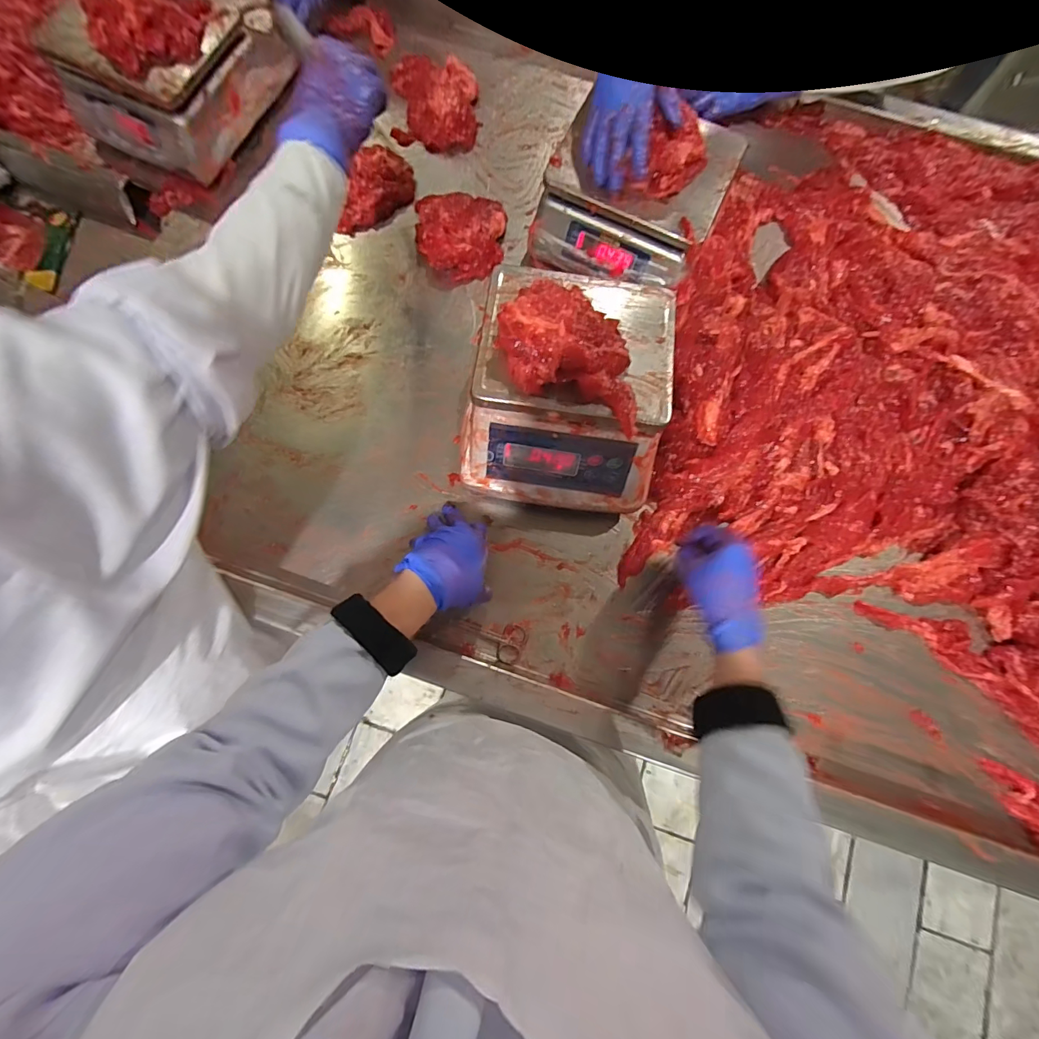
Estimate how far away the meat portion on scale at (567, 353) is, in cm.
45.1
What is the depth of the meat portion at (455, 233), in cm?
66.7
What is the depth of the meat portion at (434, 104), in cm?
71.7
